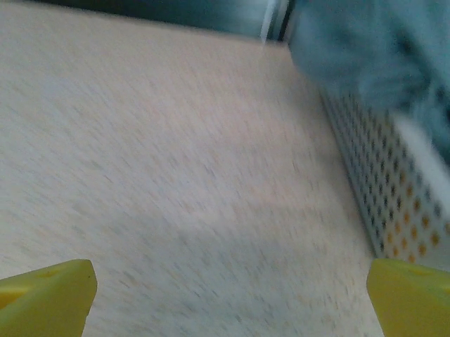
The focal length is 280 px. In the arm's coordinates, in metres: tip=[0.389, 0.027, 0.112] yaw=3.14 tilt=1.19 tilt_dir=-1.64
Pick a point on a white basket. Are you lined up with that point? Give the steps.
White basket: pixel (373, 182)
Where the gripper would land if it went straight down: (202, 335)
Offset right in the image ≈ 0.123 m
Offset up in the image ≈ 0.097 m
Image right, in the arm's axes = (cos(yaw), sin(yaw)) = (cos(3.14), sin(3.14)) = (-1.000, 0.002)
Image up, in the arm's axes = (-sin(yaw), cos(yaw)) = (-0.002, -1.000)
Move = offset right * image right + offset up * image up = 0.123 * (-1.000, 0.002) + 0.097 * (-0.002, -1.000) = (-0.123, -0.097) m
New position = tip + move = (0.389, 0.027) + (-0.123, -0.097) = (0.266, -0.070) m
Length of the move = sqrt((-0.123)^2 + (-0.097)^2) = 0.157 m
Lined up (within 0.02 m)? 0.157 >= 0.02, so no
